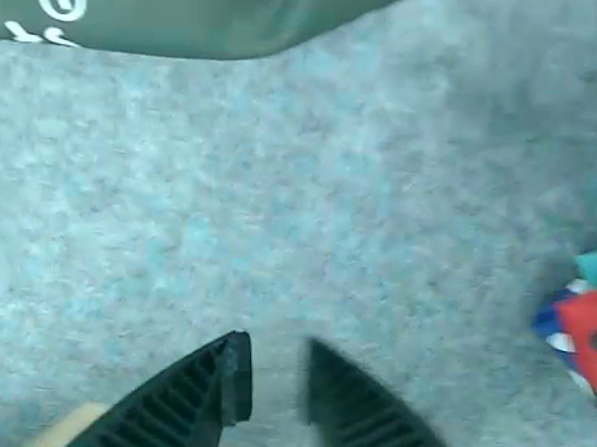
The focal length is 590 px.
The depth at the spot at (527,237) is 8.8 in.
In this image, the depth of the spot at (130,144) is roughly 8.2 in.
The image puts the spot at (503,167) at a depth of 8.5 in.
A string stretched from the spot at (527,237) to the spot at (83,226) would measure 6.6 in.
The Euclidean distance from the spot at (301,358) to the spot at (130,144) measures 4.3 in.
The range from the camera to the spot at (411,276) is 9.0 in.
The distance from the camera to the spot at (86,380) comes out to 9.6 in.
